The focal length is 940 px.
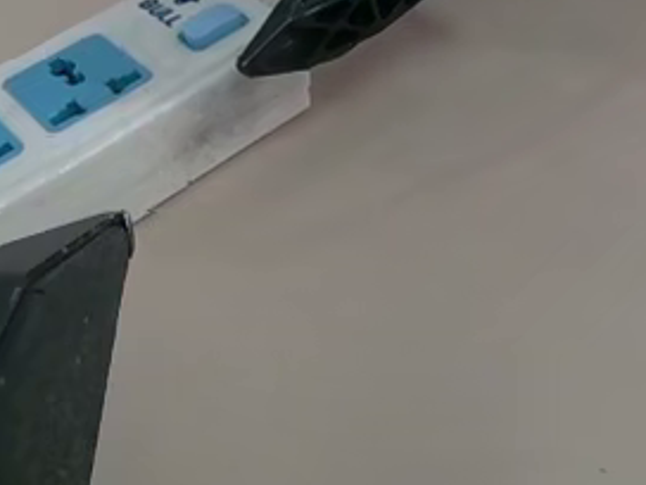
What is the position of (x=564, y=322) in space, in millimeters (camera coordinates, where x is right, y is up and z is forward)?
(63, -20, 244)

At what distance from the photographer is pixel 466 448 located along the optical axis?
0.223m

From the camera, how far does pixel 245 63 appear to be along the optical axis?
25.6 cm

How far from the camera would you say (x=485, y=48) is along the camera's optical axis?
318 millimetres

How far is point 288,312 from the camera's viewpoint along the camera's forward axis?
25.7 centimetres

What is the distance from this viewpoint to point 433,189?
280mm

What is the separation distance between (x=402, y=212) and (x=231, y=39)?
2.85 inches

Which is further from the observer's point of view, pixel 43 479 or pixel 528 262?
pixel 528 262

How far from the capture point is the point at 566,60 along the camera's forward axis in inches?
12.18

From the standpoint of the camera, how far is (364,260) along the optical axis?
0.266 meters

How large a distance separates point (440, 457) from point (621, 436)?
0.042m

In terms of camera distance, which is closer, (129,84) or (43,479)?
(43,479)

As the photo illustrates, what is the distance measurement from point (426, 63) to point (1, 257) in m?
0.250

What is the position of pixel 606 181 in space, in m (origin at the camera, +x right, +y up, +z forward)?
(0.084, 0.018, 0.273)

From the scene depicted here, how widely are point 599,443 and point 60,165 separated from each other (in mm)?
155

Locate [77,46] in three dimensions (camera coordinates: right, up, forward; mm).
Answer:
(-75, 60, 284)

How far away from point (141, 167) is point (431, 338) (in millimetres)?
96

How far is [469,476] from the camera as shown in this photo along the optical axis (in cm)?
21.8

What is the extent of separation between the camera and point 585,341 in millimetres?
239
